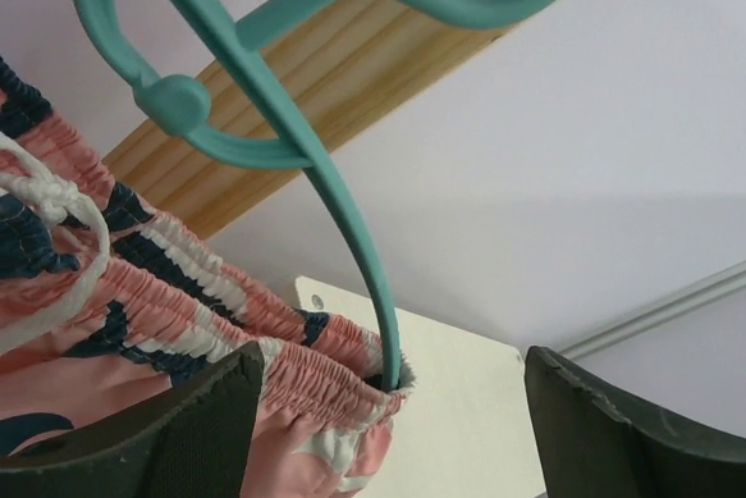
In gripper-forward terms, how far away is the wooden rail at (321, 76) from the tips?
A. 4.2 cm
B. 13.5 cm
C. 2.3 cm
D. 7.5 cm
D
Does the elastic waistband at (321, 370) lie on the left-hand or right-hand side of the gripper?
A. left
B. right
A
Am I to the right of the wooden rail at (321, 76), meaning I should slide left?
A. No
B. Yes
B
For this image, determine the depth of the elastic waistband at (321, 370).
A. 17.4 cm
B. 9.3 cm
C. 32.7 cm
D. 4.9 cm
A
